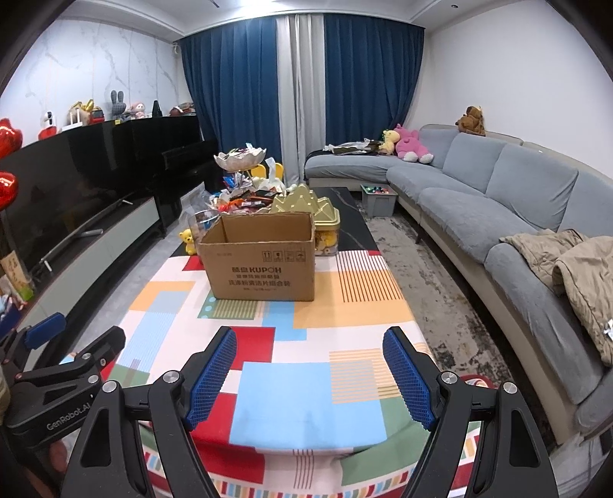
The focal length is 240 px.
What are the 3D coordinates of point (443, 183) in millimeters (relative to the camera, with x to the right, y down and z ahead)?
(938, -568, 1406)

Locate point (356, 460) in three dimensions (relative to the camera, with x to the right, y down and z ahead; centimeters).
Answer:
(6.3, 26.8, 23.4)

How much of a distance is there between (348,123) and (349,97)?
0.339 m

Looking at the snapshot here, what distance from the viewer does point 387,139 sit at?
2330mm

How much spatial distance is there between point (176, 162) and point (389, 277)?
194.2 cm

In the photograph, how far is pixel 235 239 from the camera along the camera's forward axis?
1.934ft

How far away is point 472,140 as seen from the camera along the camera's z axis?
4.704 feet

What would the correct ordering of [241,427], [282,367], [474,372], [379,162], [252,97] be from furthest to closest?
[252,97]
[379,162]
[474,372]
[282,367]
[241,427]

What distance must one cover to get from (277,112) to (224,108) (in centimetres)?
65.0

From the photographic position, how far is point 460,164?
158.4 cm

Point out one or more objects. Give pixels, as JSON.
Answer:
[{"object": "gold peaked-lid tin", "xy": [307, 207]}]

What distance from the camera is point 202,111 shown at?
2.270 metres

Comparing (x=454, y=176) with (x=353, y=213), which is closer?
(x=353, y=213)

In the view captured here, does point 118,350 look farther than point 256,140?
No

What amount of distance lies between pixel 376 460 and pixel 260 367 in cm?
24.4

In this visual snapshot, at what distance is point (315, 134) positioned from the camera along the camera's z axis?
2531 millimetres

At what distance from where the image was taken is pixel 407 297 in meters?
1.067

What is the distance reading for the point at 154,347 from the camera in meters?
0.392
